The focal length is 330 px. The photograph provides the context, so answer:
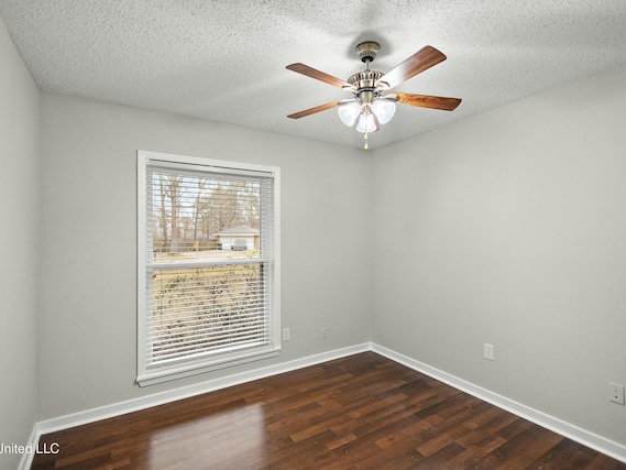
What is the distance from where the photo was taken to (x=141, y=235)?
2.65m

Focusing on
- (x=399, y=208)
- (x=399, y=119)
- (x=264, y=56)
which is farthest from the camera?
(x=399, y=208)

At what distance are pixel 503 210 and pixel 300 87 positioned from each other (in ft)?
6.06

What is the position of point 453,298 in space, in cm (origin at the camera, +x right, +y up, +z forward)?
(129, -58, 304)

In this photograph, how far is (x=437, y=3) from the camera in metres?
1.49

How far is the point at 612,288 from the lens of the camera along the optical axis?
6.80 feet

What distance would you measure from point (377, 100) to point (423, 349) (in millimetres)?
2517

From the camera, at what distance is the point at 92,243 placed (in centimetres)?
249

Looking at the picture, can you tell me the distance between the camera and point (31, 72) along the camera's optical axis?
6.81 feet

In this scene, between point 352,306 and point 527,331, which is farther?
point 352,306

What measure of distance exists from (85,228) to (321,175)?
7.19 feet

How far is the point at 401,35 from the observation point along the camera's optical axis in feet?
5.68

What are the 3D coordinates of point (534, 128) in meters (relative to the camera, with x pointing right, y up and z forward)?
(1.64, 0.79, 2.45)

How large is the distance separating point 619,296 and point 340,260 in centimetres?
232

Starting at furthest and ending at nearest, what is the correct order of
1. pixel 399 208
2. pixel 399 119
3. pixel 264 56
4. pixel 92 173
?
1. pixel 399 208
2. pixel 399 119
3. pixel 92 173
4. pixel 264 56

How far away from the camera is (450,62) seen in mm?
1985

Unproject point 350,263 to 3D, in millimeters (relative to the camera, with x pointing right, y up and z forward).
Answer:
(431, -327, 3806)

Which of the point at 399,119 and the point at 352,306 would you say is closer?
the point at 399,119

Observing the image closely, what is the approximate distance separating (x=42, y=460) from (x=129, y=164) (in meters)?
2.02

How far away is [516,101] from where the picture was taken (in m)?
2.55

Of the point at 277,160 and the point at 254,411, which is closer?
the point at 254,411

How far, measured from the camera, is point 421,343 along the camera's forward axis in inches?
131

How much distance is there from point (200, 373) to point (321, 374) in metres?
1.13
